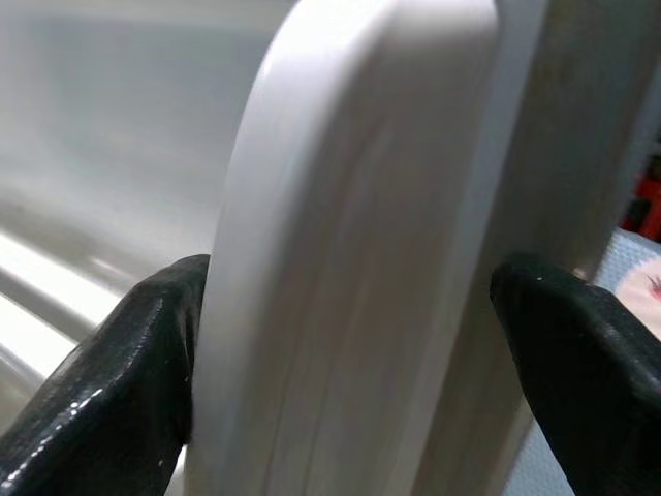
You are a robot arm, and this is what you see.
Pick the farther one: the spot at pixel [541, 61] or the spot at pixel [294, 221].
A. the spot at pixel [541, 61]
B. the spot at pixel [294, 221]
A
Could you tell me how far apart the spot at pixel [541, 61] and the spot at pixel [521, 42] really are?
0.8 cm
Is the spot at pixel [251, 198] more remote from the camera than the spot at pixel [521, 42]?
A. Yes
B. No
B
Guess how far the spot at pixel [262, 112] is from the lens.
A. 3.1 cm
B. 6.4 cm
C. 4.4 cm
B
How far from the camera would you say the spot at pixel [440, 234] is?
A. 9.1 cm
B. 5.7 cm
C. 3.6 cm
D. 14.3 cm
A
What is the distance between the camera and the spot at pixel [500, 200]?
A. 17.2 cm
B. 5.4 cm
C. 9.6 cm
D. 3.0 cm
C
